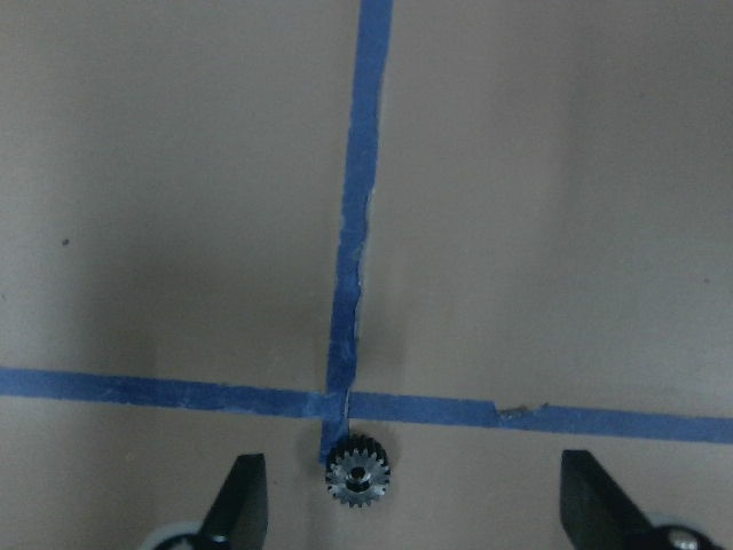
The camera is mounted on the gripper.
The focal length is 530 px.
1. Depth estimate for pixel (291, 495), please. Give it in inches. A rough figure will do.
Depth: 7 inches.
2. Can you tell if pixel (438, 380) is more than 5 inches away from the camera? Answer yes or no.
Yes
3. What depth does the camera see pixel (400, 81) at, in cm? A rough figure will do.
The depth is 17 centimeters.
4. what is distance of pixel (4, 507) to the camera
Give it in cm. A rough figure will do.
The camera is 19 centimeters from pixel (4, 507).
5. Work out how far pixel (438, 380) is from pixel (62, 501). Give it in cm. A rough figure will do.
About 14 centimeters, straight-line.
